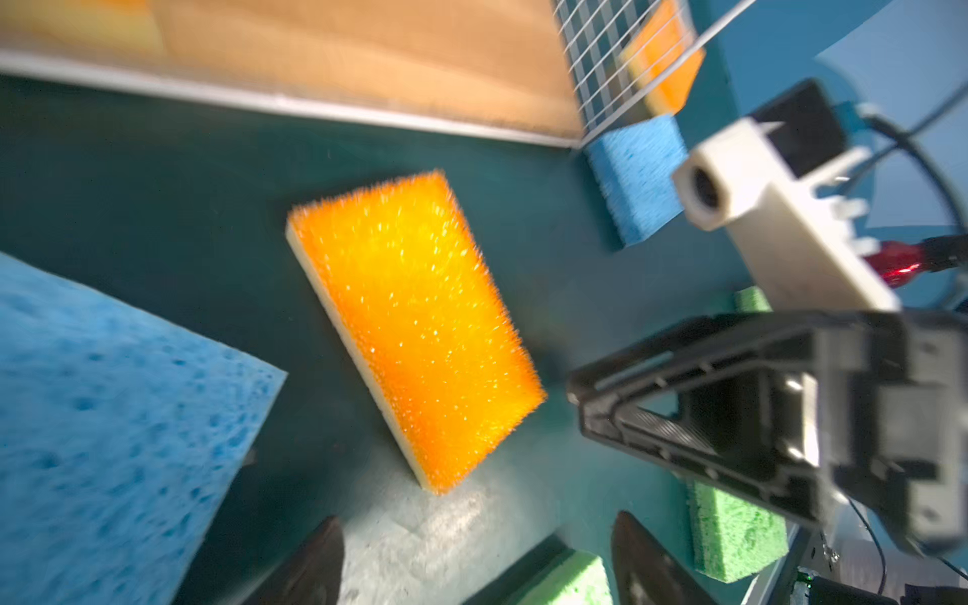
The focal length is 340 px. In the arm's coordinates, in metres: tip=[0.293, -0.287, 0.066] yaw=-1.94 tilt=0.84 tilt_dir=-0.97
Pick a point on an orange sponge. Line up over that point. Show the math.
Orange sponge: at (384, 248)
Going straight down, the gripper lands at: (396, 492)
Offset right in the picture: about -0.017 m
Offset up in the picture: about 0.089 m
Picture right, in the arm's axes = (cos(yaw), sin(yaw)) = (cos(-1.94), sin(-1.94)) = (-0.361, -0.933)
Picture up, in the arm's axes = (-sin(yaw), cos(yaw)) = (0.933, -0.361)
Move = offset right * picture right + offset up * picture up = -0.017 * (-0.361, -0.933) + 0.089 * (0.933, -0.361) = (0.089, -0.016) m
New position = tip + move = (0.293, -0.287) + (0.089, -0.016) = (0.382, -0.303) m
Distance to move = sqrt(0.089^2 + (-0.016)^2) = 0.090 m
Already lined up (within 0.02 m)? 0.090 >= 0.02, so no
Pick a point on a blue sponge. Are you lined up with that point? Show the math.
Blue sponge: at (637, 154)
Going straight down, the gripper lands at: (396, 492)
Offset right in the picture: about 0.175 m
Offset up in the picture: about 0.211 m
Picture right, in the arm's axes = (cos(yaw), sin(yaw)) = (cos(-1.94), sin(-1.94)) = (-0.361, -0.933)
Picture up, in the arm's axes = (-sin(yaw), cos(yaw)) = (0.933, -0.361)
Move = offset right * picture right + offset up * picture up = 0.175 * (-0.361, -0.933) + 0.211 * (0.933, -0.361) = (0.134, -0.239) m
New position = tip + move = (0.293, -0.287) + (0.134, -0.239) = (0.427, -0.526) m
Distance to move = sqrt(0.134^2 + (-0.239)^2) = 0.274 m
Lined up (within 0.02 m)? 0.274 >= 0.02, so no
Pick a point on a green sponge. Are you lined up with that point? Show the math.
Green sponge: at (572, 581)
Going straight down, the gripper lands at: (396, 492)
Offset right in the picture: about 0.084 m
Offset up in the picture: about -0.045 m
Picture right, in the arm's axes = (cos(yaw), sin(yaw)) = (cos(-1.94), sin(-1.94)) = (-0.361, -0.933)
Picture up, in the arm's axes = (-sin(yaw), cos(yaw)) = (0.933, -0.361)
Move = offset right * picture right + offset up * picture up = 0.084 * (-0.361, -0.933) + (-0.045) * (0.933, -0.361) = (-0.072, -0.062) m
New position = tip + move = (0.293, -0.287) + (-0.072, -0.062) = (0.221, -0.349) m
Distance to move = sqrt((-0.072)^2 + (-0.062)^2) = 0.095 m
Lined up (within 0.02 m)? 0.095 >= 0.02, so no
